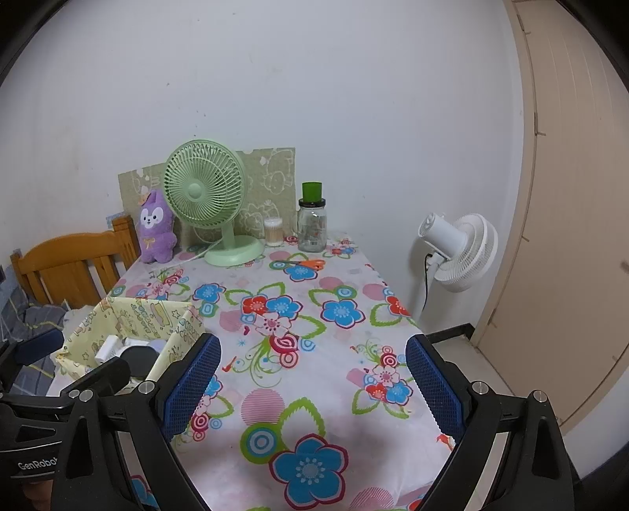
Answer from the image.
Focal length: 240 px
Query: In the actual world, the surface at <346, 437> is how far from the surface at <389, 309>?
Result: 26.9 cm
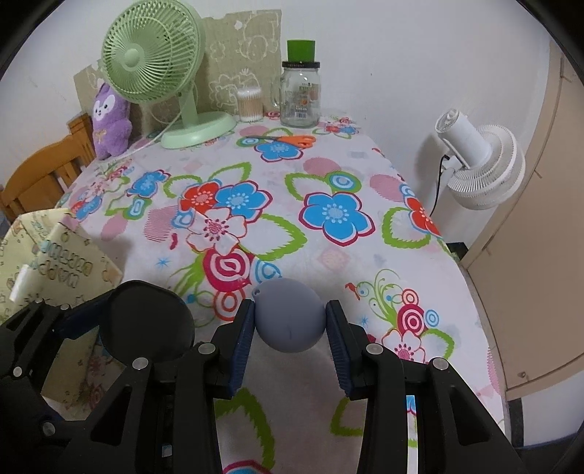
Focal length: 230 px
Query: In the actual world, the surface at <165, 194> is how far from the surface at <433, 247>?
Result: 34.1 cm
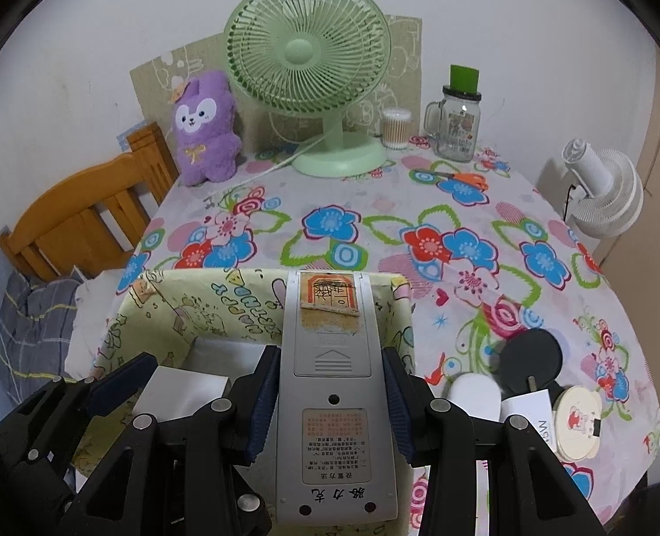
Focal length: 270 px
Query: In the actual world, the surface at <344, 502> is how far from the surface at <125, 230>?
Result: 79.2 cm
